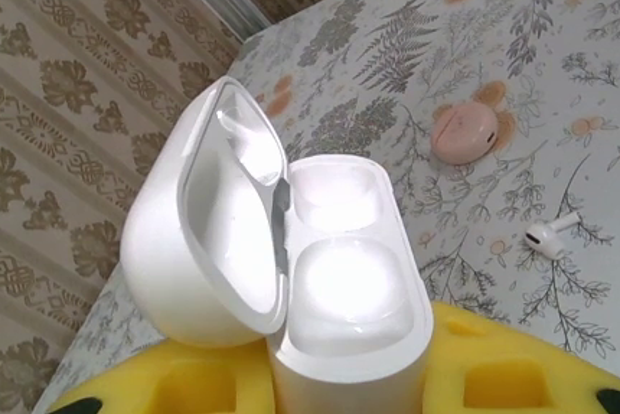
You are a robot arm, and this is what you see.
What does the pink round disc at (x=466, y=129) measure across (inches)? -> 1.8 inches
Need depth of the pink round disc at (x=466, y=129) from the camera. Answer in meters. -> 0.386 meters
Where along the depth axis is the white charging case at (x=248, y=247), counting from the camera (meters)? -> 0.071 meters
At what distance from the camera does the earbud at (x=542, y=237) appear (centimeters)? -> 29.8 centimeters
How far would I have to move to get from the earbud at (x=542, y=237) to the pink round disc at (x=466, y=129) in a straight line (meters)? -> 0.107 meters
